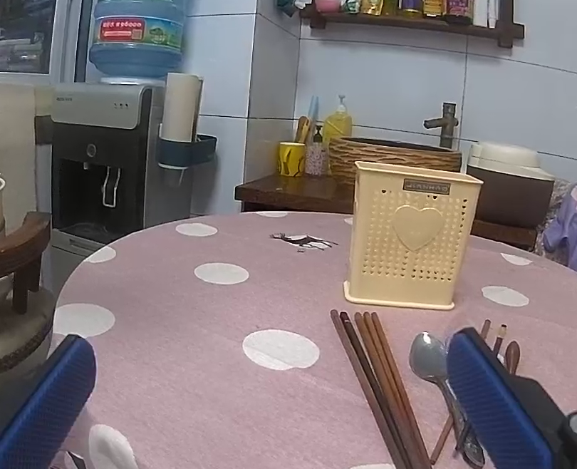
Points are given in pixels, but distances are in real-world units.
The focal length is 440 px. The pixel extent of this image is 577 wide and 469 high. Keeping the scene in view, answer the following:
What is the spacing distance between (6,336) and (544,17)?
5.620ft

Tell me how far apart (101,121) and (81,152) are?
11.4 cm

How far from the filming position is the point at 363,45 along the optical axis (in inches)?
55.88

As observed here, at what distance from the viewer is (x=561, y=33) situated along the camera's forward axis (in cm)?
118.4

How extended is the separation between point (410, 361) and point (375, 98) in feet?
4.088

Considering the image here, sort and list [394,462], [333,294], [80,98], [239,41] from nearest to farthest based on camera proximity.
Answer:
1. [394,462]
2. [333,294]
3. [80,98]
4. [239,41]

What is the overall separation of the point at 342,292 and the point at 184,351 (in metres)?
0.227

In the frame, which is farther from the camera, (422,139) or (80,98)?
(422,139)

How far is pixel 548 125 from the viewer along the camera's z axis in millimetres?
1286

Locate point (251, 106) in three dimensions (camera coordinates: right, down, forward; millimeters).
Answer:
(-103, -362, 1201)

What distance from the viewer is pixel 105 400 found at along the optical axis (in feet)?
0.928

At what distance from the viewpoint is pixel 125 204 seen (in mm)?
1056

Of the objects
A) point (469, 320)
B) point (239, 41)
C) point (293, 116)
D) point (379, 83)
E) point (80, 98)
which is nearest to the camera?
point (469, 320)

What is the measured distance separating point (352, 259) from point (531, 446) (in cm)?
42.9

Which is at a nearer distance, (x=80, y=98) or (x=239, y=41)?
(x=80, y=98)

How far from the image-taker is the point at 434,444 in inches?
10.63

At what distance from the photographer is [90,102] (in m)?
0.991

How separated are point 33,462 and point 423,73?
153.3 centimetres

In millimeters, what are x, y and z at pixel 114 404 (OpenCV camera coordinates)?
(-124, 124, 281)

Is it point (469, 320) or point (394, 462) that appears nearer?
point (394, 462)

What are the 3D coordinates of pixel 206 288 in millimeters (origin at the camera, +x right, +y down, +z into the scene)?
(-96, 64, 505)

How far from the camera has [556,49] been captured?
120.6 cm

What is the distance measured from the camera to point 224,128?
1218 millimetres
